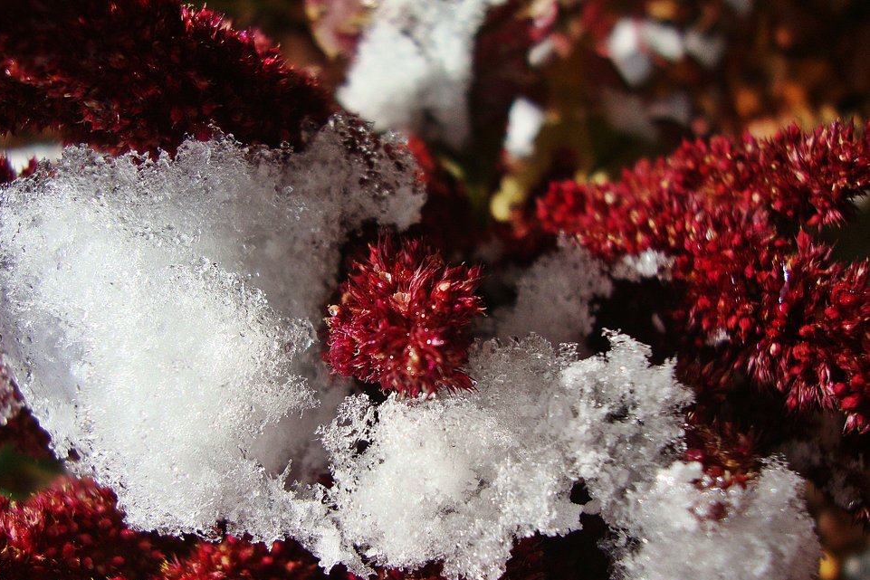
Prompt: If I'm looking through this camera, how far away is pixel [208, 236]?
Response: 4.2 inches

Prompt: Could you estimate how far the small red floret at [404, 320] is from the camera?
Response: 3.6 inches

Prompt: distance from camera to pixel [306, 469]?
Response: 4.3 inches

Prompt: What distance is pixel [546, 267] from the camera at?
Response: 5.0 inches

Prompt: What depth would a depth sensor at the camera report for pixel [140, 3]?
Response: 3.8 inches

